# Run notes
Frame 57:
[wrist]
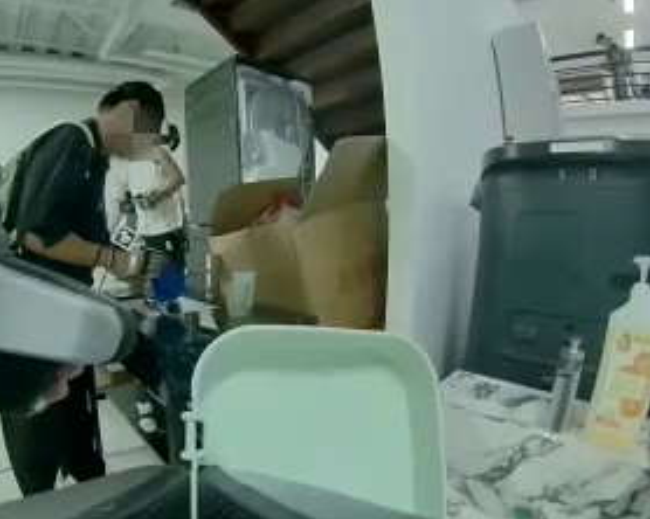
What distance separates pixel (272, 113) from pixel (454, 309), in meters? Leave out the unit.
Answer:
1.28
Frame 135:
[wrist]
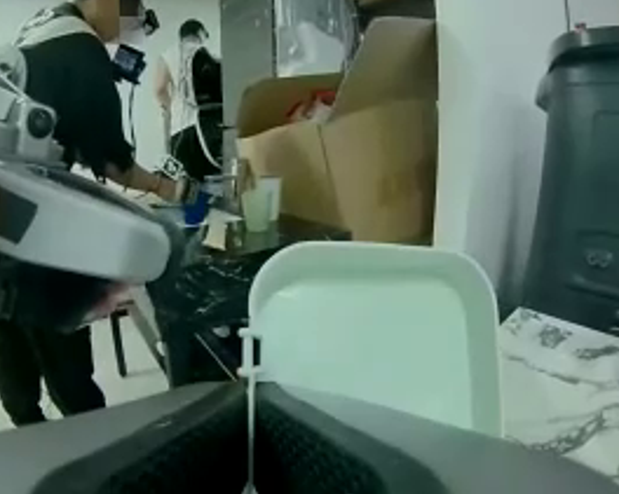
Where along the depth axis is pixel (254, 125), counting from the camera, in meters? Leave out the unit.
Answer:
1.16
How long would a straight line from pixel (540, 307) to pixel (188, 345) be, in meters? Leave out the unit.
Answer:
0.83
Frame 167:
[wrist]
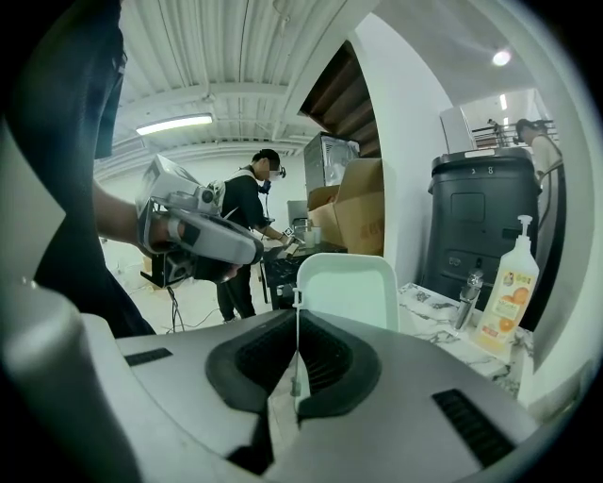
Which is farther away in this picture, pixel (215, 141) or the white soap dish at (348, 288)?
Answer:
pixel (215, 141)
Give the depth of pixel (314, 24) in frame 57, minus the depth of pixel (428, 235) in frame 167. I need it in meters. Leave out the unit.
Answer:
1.19
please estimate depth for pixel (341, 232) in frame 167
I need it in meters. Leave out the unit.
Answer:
0.87
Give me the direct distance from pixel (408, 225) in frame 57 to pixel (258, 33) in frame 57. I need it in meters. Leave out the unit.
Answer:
1.98
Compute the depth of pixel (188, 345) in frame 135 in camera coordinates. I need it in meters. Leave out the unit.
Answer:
0.67
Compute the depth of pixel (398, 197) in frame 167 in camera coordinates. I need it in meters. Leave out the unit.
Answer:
0.69
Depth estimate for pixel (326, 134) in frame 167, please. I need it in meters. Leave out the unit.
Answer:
1.38
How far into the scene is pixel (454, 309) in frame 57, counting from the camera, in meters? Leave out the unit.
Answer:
1.38
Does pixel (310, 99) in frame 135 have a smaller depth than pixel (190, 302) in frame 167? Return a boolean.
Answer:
true
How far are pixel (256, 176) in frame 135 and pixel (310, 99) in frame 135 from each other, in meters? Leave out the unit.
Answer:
0.33
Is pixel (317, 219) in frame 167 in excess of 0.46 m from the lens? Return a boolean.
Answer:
true
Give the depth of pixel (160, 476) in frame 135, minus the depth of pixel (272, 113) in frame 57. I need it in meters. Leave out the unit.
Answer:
-1.74
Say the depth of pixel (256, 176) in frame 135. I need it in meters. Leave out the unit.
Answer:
1.18
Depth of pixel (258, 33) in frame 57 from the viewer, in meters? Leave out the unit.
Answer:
2.27
